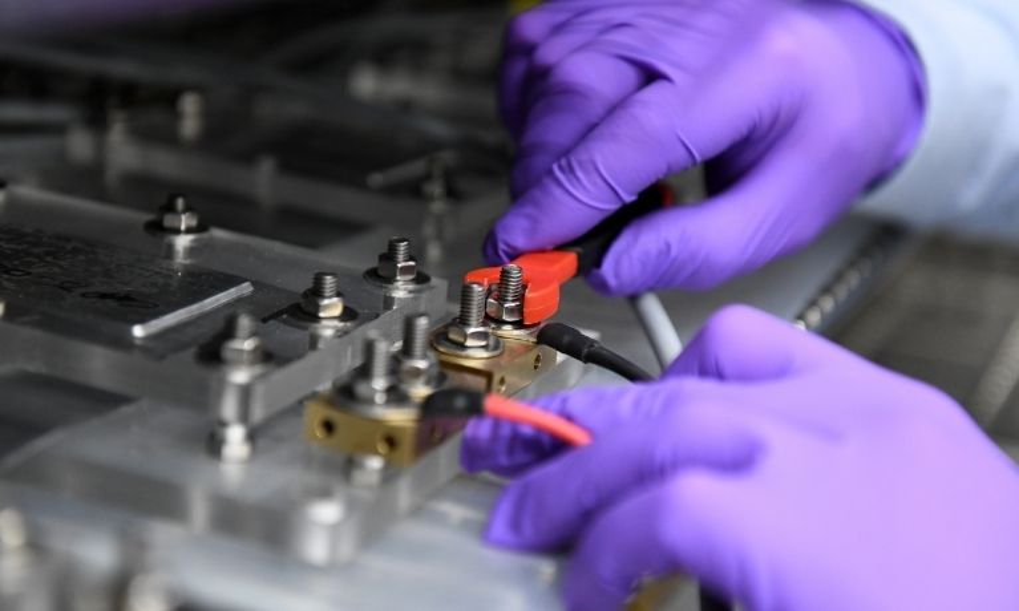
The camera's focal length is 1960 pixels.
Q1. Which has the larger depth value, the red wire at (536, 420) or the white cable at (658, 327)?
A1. the white cable

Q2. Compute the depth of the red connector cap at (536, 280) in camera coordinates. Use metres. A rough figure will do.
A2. Looks like 0.61 metres.

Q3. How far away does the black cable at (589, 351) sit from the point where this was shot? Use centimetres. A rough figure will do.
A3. Estimated at 57 centimetres.

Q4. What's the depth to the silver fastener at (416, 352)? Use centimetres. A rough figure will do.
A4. Approximately 52 centimetres.

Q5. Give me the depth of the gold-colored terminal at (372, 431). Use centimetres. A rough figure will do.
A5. Around 50 centimetres.

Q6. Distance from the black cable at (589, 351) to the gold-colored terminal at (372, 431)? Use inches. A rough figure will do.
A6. It's about 4 inches.

